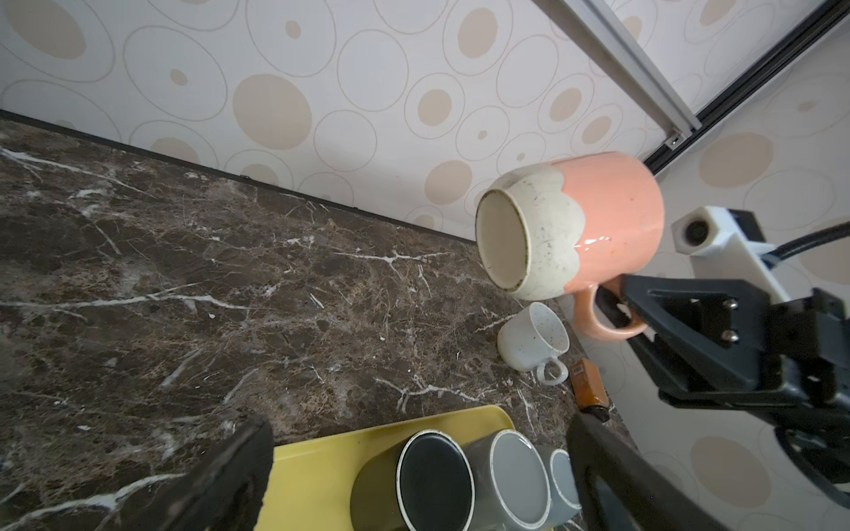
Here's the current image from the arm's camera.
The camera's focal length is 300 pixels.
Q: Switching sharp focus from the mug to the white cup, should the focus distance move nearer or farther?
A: farther
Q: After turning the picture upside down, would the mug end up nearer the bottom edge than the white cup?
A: yes
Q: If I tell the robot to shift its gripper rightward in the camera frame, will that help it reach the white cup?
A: yes
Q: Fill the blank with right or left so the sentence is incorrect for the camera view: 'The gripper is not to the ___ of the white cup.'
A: left
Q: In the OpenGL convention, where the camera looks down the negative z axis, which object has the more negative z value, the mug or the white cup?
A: the white cup
